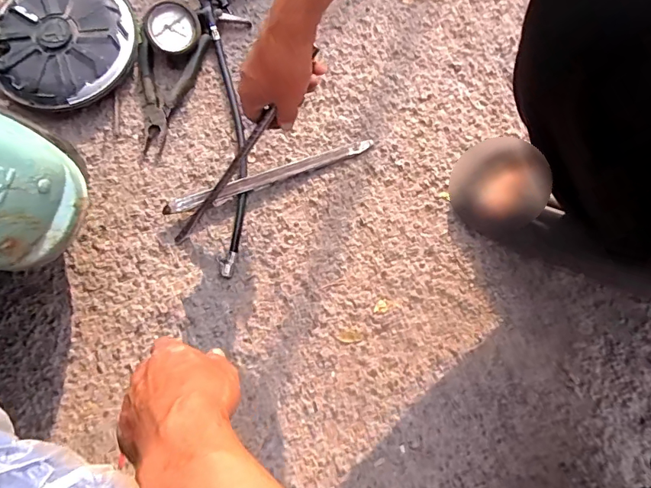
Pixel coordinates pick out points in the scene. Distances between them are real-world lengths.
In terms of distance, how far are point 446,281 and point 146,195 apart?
0.41 m

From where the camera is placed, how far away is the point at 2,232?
0.31 meters

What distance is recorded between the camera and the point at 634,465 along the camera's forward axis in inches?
21.97

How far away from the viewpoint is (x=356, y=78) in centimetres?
63.5

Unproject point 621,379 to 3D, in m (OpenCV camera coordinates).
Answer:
(0.367, 0.167, 0.573)

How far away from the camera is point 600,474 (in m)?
0.55

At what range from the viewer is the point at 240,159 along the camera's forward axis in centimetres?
52.0

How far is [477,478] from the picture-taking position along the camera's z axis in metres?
0.55

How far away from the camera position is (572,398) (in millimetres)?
570

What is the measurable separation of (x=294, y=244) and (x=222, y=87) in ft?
0.82

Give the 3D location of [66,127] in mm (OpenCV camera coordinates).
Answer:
(-359, -162, 602)

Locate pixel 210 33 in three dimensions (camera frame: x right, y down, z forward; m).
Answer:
(-0.164, -0.299, 0.620)

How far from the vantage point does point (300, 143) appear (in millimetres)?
615

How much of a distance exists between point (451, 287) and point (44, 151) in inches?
18.72

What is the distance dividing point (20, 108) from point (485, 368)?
0.71 m

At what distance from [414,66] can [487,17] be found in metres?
0.13

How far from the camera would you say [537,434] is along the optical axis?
0.56 m

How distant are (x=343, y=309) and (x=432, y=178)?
217 millimetres
